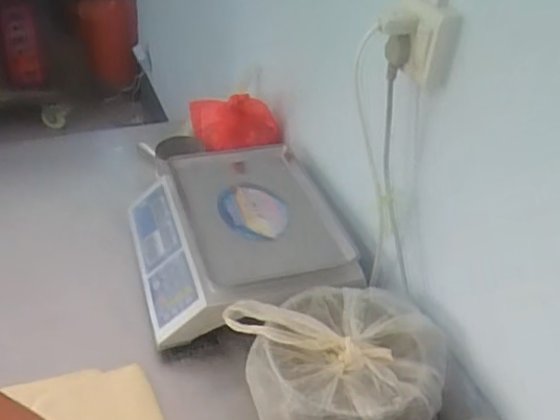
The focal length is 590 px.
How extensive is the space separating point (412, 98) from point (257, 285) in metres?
0.331

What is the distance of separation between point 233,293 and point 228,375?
12.2cm

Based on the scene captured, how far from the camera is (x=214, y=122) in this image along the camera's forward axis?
3.852 feet

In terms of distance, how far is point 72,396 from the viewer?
0.810 metres

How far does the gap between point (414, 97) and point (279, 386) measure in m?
0.388

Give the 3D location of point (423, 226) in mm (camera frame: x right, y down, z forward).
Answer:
(198, 22, 835)

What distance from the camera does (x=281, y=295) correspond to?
0.849m

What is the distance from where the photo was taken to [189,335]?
2.851 feet

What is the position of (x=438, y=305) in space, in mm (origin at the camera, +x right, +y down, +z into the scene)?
(220, 133, 841)

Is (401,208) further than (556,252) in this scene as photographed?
Yes

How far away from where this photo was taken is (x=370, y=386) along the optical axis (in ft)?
2.333

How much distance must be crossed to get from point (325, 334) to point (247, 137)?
50.9 centimetres

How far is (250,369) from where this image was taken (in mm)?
767

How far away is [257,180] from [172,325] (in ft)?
1.040

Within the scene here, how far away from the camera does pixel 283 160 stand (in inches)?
42.10

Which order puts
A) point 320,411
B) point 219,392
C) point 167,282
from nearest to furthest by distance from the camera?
point 320,411
point 219,392
point 167,282

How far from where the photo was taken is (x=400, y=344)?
2.478 ft

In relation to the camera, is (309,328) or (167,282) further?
(167,282)

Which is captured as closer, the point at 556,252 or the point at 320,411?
the point at 320,411

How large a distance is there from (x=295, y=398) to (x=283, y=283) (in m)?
0.210

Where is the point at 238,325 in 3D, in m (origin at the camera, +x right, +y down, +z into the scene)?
(-0.054, 0.150, 0.768)

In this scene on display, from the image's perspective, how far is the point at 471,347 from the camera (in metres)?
0.812

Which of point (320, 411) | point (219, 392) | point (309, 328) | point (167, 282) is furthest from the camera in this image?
point (167, 282)
